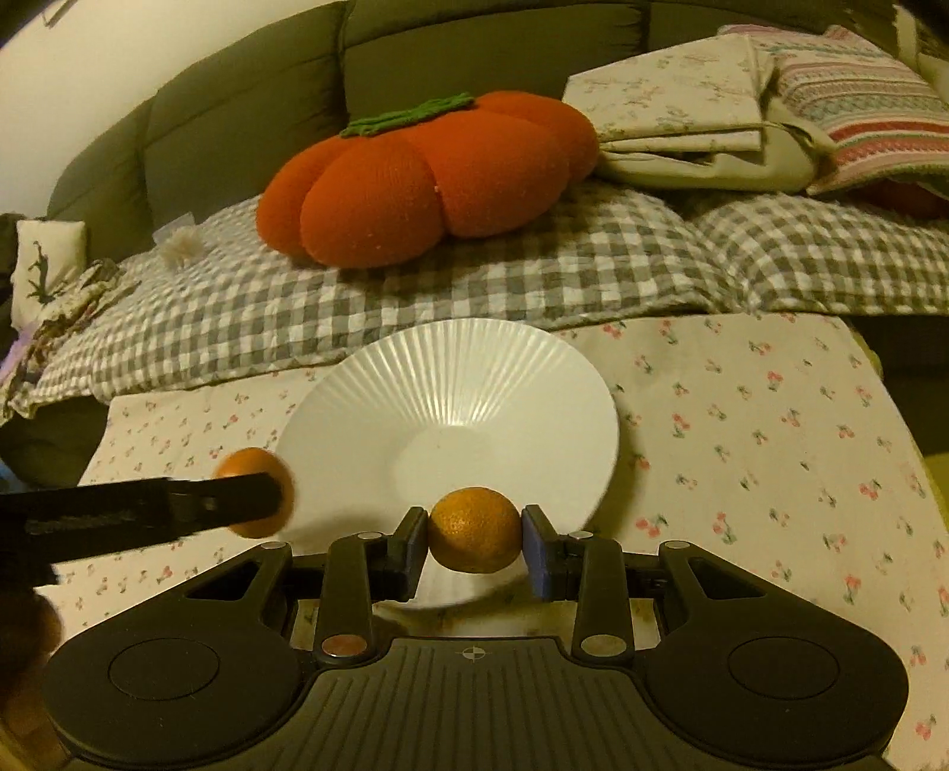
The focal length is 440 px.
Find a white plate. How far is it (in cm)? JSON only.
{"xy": [439, 408], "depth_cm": 31.0}
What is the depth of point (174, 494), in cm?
10.2
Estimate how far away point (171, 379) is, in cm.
41.2
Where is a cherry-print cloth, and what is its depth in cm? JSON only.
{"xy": [766, 445], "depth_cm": 24.0}
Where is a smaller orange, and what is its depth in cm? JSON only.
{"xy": [473, 525], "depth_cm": 12.5}
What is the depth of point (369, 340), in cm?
36.7
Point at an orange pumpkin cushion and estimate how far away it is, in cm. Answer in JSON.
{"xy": [479, 169], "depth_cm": 30.9}
